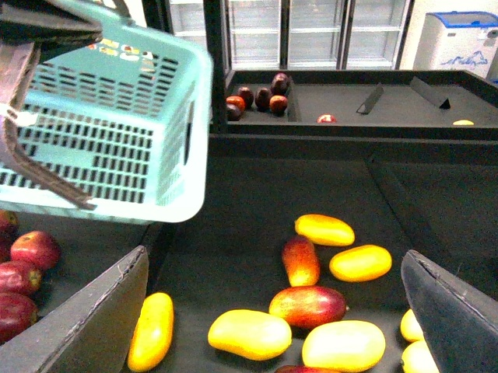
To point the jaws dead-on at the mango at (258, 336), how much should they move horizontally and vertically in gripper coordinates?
right 0.5 cm; down 33.5 cm
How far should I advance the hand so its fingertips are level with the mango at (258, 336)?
20.4 cm
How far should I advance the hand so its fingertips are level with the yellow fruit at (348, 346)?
18.7 cm
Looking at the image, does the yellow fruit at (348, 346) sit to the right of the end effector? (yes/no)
yes
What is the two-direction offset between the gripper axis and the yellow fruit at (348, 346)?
right 12.9 cm; down 33.3 cm
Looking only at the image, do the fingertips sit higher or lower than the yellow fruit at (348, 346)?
higher
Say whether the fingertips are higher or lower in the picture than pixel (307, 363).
higher
